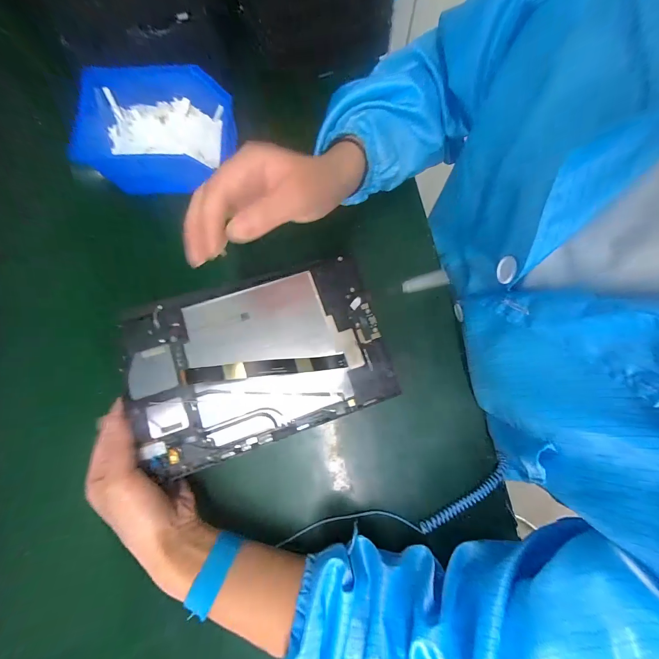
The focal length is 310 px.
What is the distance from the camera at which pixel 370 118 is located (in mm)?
271

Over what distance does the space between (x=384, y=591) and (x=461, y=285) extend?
0.271m

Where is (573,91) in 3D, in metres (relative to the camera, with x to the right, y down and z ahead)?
(0.140, -0.137, 0.178)

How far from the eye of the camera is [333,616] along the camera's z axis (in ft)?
0.747

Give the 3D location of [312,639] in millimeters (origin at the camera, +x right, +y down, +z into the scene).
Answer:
(-12, 215, 216)

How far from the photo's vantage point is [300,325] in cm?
30.6

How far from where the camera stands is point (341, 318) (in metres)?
0.309

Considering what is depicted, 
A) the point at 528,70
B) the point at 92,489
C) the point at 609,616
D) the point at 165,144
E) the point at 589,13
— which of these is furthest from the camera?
the point at 165,144

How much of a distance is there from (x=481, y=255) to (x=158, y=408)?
0.315 meters

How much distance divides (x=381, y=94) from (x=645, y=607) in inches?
14.94

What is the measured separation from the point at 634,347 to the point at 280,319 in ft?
0.826

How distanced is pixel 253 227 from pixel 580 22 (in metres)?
0.229

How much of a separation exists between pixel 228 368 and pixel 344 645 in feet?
0.734

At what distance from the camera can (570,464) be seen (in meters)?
0.209

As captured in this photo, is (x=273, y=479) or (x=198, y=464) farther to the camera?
(x=273, y=479)

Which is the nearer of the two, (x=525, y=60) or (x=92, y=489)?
(x=525, y=60)

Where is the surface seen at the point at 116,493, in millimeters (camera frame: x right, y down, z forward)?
(-162, 124, 236)

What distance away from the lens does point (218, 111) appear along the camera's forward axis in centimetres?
35.2

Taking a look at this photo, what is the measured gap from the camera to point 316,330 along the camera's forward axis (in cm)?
30.6

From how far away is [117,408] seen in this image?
27.4cm

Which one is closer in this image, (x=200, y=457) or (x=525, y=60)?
(x=525, y=60)

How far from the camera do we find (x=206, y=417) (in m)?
0.281

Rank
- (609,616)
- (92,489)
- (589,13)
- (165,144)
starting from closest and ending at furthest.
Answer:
1. (609,616)
2. (589,13)
3. (92,489)
4. (165,144)
